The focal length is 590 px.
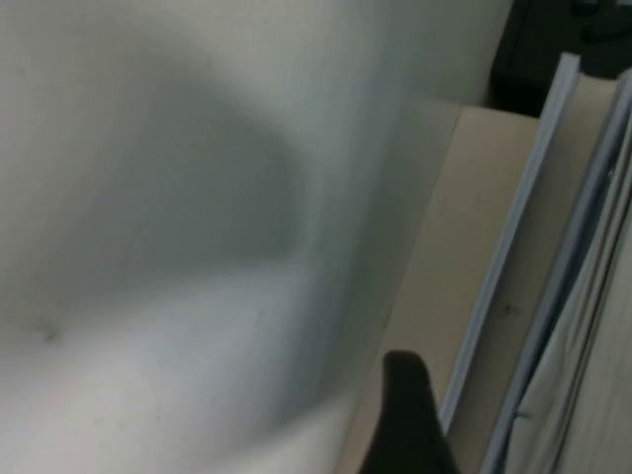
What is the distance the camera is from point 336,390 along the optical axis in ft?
0.724

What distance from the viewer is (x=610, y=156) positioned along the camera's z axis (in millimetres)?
187

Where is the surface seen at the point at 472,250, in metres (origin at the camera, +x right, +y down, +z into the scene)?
(0.062, 0.002, 0.231)

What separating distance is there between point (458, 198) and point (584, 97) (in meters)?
0.057

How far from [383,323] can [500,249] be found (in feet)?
0.202

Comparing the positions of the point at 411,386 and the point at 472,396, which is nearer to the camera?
the point at 411,386

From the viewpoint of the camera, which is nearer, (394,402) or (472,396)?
(394,402)

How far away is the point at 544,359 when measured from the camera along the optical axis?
0.633 feet

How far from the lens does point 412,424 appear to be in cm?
8.4

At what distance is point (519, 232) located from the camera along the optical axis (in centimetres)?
21.0

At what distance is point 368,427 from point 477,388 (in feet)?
0.172

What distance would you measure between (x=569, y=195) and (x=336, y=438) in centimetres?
12.5

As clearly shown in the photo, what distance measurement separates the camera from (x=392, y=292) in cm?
24.6

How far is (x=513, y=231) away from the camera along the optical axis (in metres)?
0.206

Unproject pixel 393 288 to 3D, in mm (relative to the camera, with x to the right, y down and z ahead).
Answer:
(34, 18, 246)

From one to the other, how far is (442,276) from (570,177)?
59mm

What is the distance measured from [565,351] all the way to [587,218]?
42mm

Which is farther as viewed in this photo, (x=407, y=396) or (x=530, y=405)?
(x=530, y=405)

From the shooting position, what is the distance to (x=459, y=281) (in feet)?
0.756

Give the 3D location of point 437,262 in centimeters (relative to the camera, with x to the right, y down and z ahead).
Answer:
(5.0, 0.7, 23.6)

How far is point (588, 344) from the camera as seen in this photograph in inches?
7.27
